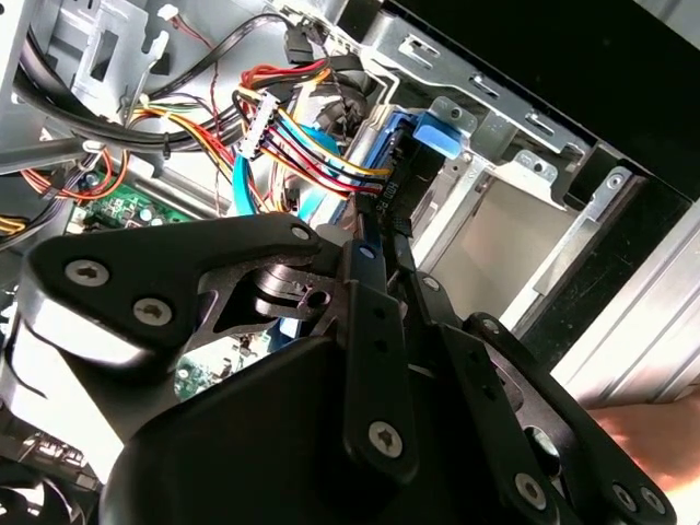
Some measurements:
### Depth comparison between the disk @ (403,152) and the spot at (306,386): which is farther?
the disk @ (403,152)

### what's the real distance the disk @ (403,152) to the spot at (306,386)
10.5 cm

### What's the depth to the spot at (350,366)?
7.5 cm

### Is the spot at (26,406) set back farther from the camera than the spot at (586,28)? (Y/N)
N

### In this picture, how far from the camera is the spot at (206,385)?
35.3 cm

